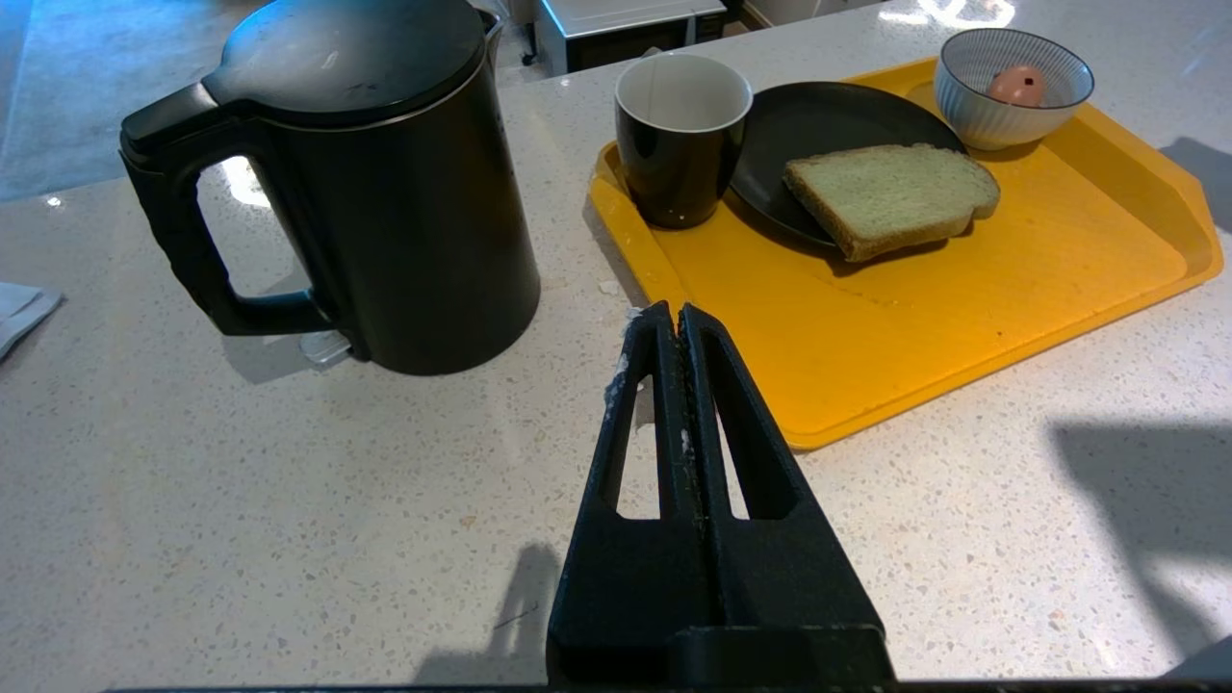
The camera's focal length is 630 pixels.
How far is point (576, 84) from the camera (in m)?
0.584
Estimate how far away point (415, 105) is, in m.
0.264
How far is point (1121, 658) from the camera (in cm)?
31.2
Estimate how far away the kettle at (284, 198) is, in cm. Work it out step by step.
Actual span ≈ 16.7 cm
Edges: (147, 219), (511, 164)
Apparent span = √((511 − 147)² + (219 − 164)²) = 368 px
Depth = focal length × actual span ÷ apparent span = 630 × 16.7 ÷ 368 = 28.6 cm
